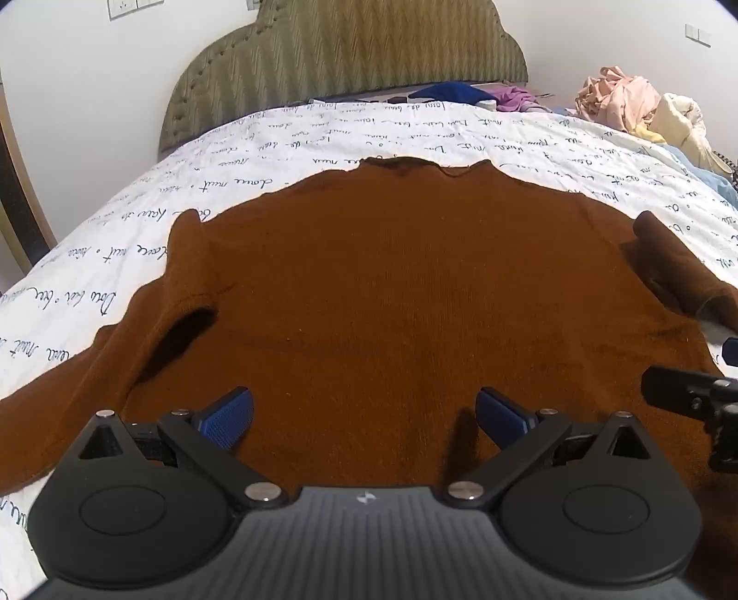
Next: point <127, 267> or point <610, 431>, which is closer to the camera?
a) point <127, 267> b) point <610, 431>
b
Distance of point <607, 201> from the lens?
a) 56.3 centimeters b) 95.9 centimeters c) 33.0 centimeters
c
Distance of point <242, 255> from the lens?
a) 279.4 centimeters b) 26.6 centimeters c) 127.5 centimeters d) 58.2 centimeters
b
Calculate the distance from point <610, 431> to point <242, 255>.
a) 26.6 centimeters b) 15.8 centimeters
a
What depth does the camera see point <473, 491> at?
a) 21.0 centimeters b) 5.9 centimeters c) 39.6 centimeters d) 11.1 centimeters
b
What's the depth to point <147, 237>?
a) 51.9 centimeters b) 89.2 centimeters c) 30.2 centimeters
c
